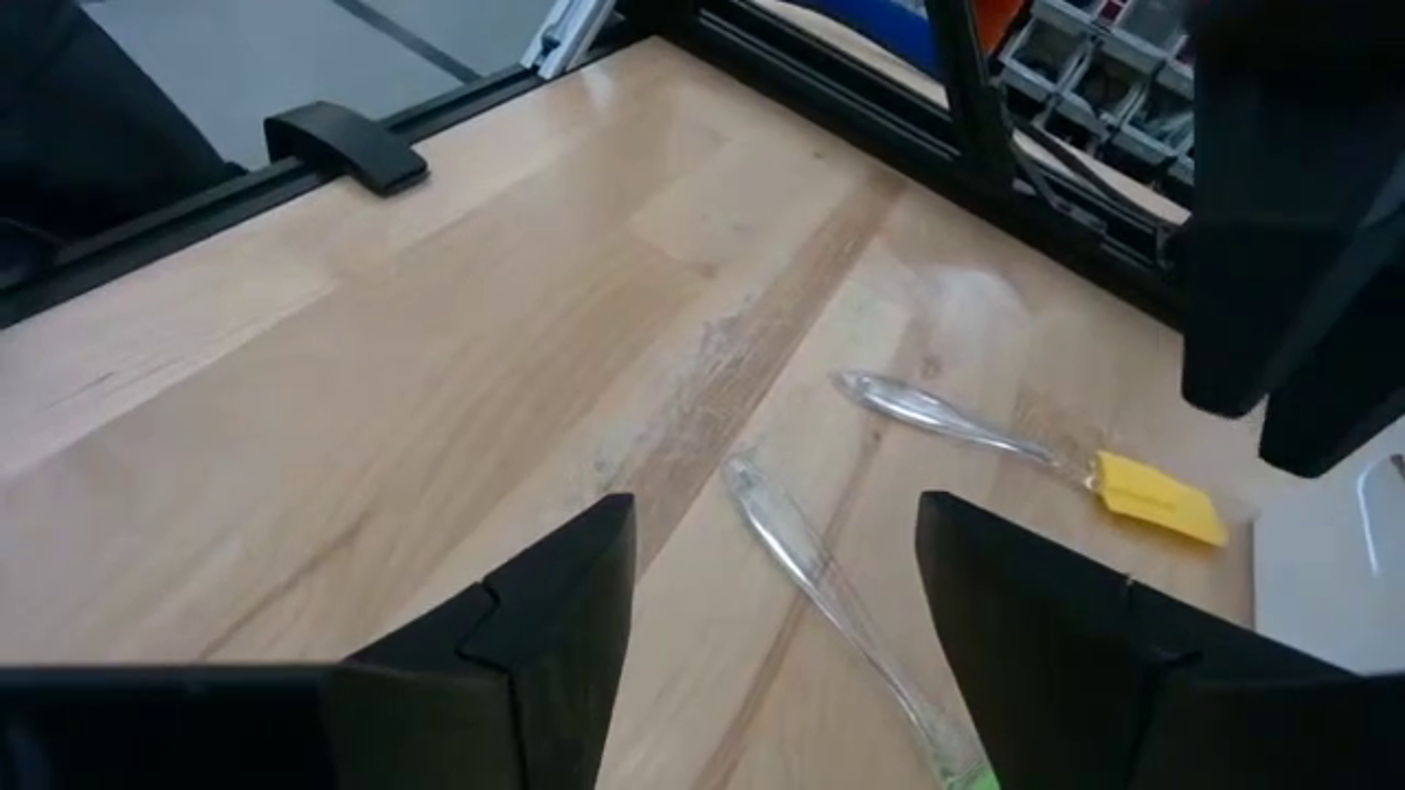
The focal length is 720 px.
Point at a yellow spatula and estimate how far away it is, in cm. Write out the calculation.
Pixel: (1144, 494)
Opposite edges: (843, 392), (1220, 518)
Span in the image = √((1220 - 843)² + (518 - 392)²) = 397 px
Physical span ≈ 17.1 cm
Distance from the camera = focal length × physical span / span in the image = 720 × 17.1 / 397 = 31.0 cm
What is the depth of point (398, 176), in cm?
27.6
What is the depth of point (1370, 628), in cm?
23.0
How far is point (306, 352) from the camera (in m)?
0.221
